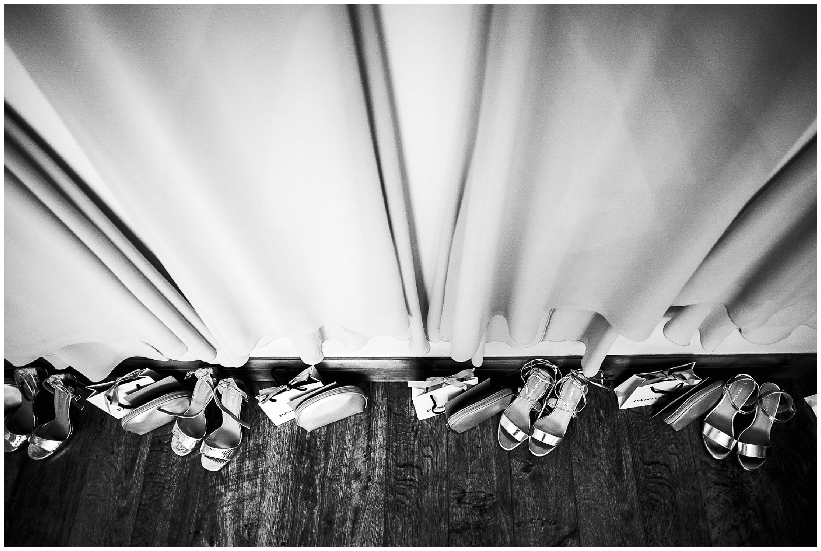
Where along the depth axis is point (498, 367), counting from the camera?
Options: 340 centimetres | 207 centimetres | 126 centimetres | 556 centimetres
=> 126 centimetres
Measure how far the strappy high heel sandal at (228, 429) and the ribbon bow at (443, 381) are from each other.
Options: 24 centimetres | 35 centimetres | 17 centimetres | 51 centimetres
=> 51 centimetres
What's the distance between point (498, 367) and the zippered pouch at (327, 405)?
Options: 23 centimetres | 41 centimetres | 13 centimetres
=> 41 centimetres
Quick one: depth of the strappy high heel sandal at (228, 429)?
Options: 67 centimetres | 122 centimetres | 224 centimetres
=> 122 centimetres
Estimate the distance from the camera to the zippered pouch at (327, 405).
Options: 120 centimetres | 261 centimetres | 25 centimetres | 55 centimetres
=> 120 centimetres
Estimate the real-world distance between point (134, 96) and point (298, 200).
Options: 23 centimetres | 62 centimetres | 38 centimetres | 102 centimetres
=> 23 centimetres
